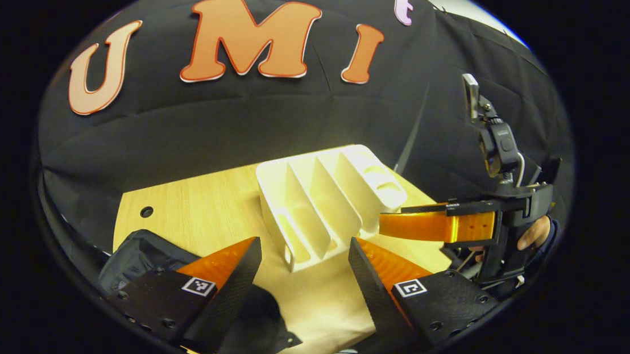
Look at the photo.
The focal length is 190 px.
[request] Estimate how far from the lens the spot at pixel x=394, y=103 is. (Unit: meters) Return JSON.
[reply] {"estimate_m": 0.733}
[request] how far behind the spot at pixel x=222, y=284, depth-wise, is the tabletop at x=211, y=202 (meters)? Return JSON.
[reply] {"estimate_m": 0.469}
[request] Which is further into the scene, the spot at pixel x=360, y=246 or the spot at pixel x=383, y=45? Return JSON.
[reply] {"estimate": "spot at pixel x=383, y=45"}
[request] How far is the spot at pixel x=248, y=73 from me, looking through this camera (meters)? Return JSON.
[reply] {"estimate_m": 0.425}
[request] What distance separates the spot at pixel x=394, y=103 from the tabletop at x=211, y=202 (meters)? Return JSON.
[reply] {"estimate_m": 0.899}
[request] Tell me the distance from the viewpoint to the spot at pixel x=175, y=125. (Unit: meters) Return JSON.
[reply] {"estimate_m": 0.428}
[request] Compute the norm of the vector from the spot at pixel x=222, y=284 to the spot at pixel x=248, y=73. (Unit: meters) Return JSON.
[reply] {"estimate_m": 0.559}
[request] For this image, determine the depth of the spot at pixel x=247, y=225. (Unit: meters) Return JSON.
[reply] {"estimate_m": 0.494}
